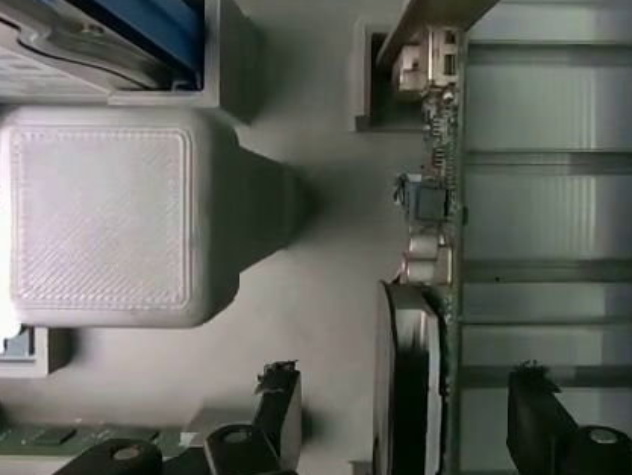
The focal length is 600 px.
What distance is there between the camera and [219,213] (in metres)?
0.081

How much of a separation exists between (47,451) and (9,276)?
149 millimetres

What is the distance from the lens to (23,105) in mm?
220

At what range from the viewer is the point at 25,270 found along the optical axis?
78mm

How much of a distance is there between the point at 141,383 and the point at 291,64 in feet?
0.418

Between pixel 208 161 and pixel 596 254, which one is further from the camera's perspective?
pixel 596 254

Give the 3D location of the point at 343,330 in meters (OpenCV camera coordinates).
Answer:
(0.010, 0.033, 0.218)

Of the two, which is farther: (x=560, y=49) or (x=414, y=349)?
(x=560, y=49)

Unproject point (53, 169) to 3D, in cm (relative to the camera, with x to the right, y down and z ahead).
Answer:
(-3.2, -0.9, 7.7)

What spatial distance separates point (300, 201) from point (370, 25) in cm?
7.1

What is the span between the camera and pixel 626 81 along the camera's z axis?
204 mm

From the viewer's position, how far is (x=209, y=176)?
7.8 cm

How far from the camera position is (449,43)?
0.426ft

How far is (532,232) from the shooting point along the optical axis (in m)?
0.213

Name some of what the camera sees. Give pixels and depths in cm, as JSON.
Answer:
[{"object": "gpu", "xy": [414, 346], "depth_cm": 14.0}]

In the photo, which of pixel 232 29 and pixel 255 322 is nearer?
pixel 232 29

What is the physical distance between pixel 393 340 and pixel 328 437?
9.4 centimetres

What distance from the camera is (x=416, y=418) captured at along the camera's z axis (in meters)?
0.140
